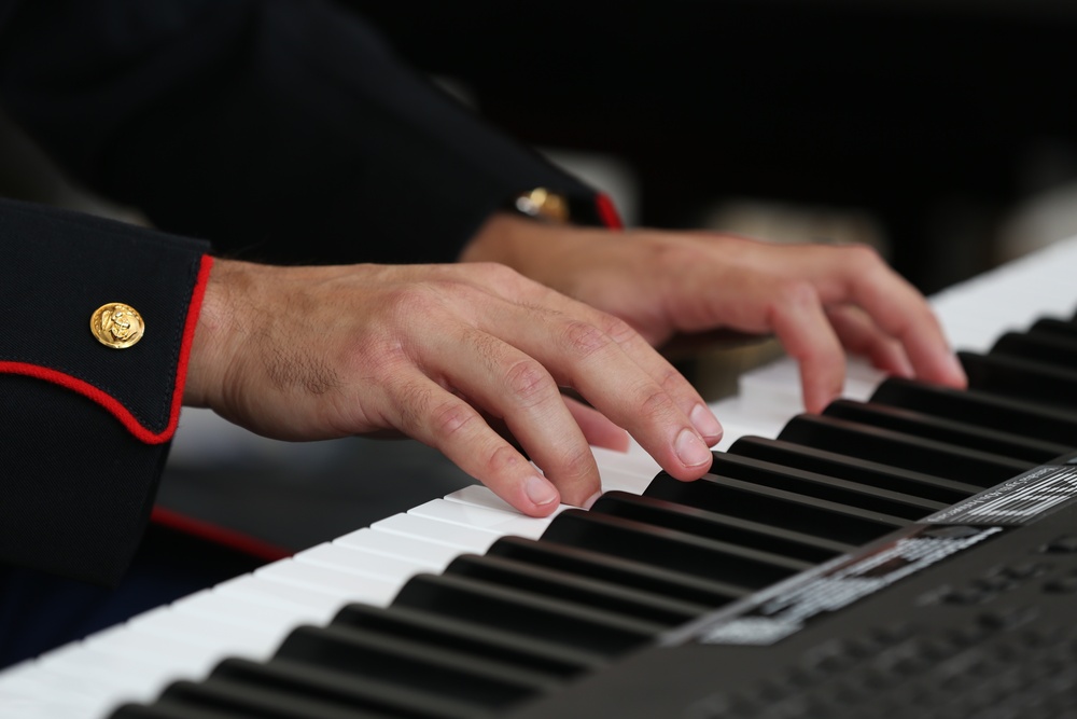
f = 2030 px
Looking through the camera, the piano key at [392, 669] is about 54.8 cm away.
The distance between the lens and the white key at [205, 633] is 56.7 cm.
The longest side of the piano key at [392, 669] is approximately 9.1 cm.
